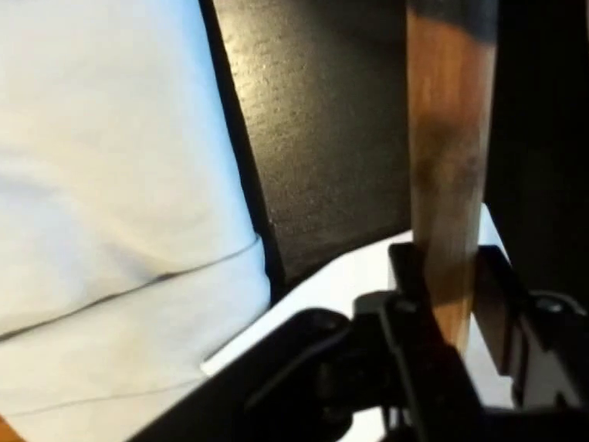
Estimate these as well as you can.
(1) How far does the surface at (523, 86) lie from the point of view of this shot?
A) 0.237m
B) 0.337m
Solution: A
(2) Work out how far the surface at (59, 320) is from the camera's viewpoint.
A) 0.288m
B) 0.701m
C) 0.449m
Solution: A
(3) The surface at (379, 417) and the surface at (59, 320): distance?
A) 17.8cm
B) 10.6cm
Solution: A
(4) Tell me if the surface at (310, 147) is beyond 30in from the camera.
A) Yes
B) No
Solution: B
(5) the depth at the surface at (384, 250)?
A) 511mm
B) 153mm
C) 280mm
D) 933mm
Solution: C
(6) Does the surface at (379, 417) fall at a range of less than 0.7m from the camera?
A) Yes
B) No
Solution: A
